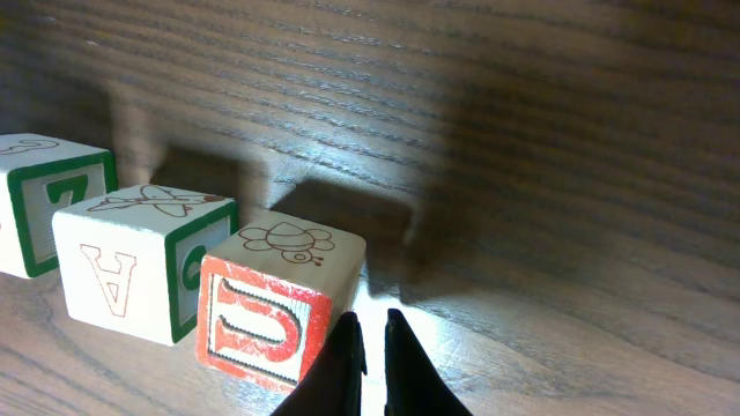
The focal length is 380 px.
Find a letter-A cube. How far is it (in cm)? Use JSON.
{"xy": [137, 235], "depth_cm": 8.2}
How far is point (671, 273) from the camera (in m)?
0.09
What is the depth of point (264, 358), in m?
0.08
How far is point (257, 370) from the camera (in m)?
0.08
